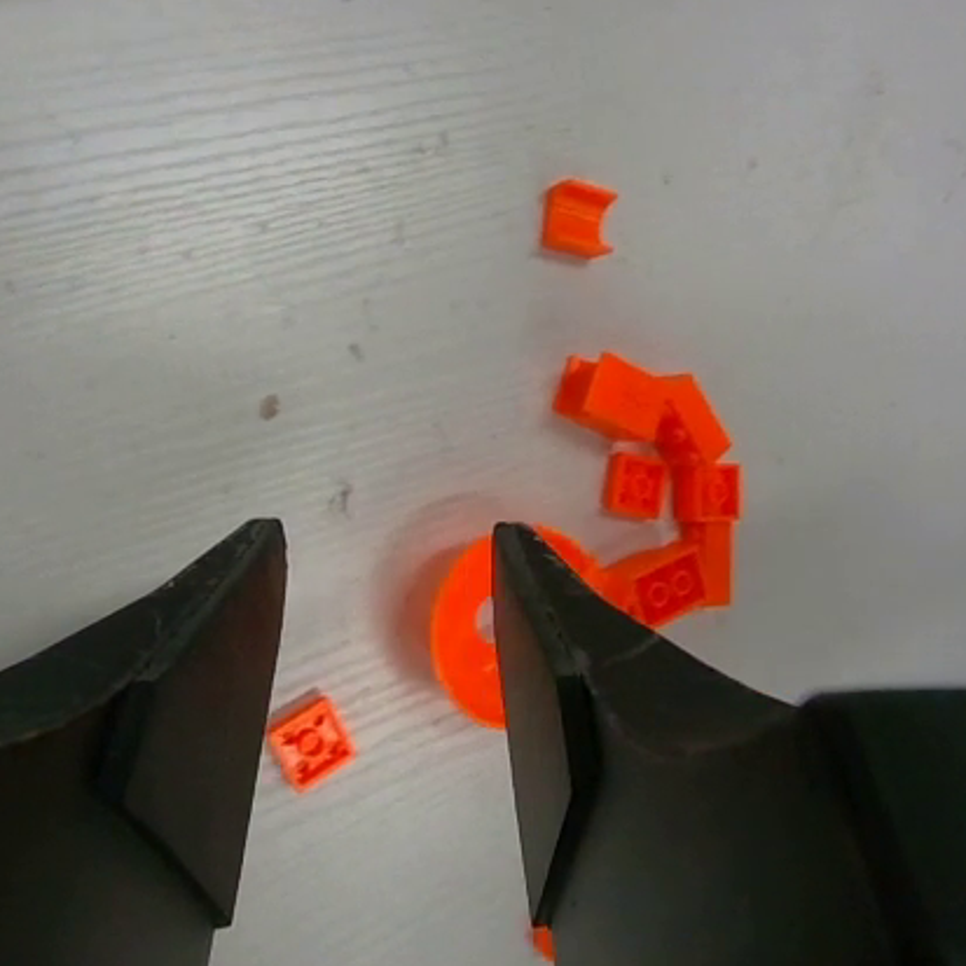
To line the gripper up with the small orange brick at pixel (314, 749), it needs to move 2.2 cm left.
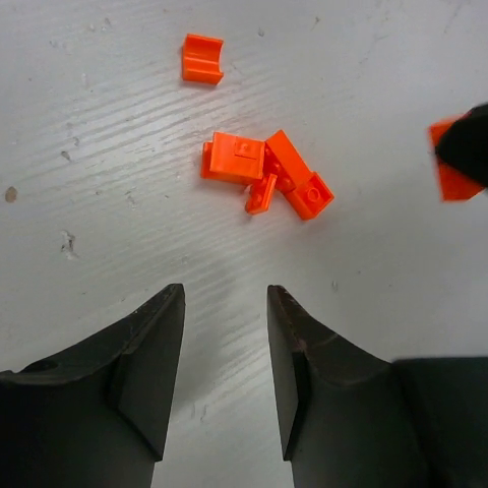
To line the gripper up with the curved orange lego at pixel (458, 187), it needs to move 6.8 cm right.
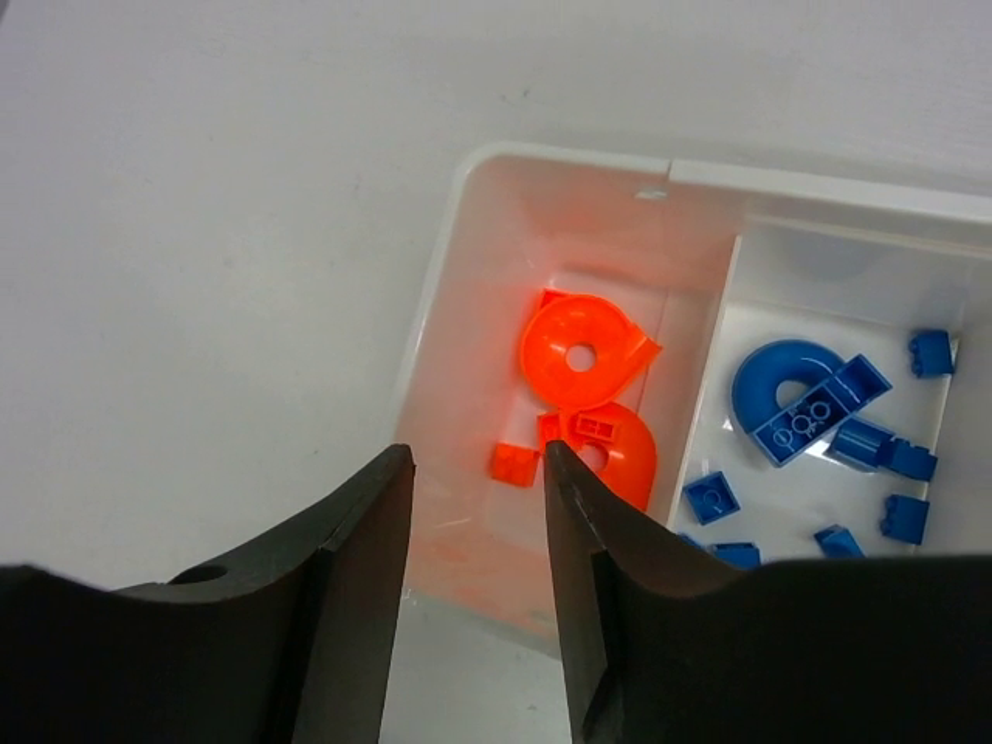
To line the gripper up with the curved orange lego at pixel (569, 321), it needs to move 3.4 cm right.
